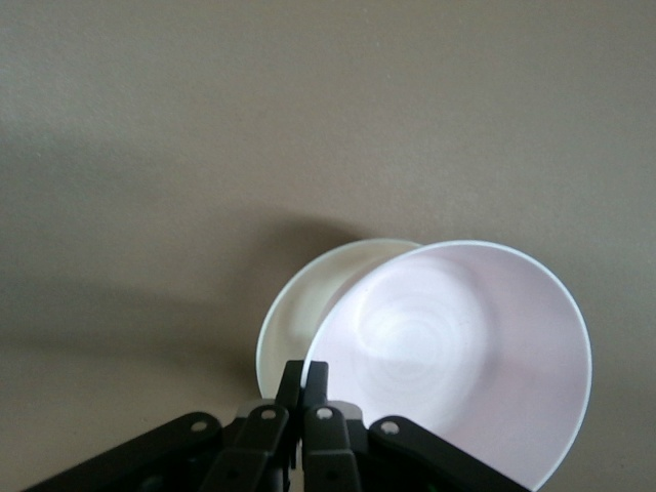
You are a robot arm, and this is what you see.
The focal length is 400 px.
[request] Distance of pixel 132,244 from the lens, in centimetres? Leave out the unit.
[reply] 20.4
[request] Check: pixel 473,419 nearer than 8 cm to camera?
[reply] No.
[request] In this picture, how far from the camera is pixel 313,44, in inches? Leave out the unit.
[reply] 8.1
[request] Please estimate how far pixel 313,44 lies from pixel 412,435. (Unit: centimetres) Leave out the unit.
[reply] 18.7
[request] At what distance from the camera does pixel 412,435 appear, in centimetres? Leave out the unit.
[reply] 10.8
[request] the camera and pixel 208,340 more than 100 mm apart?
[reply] Yes.
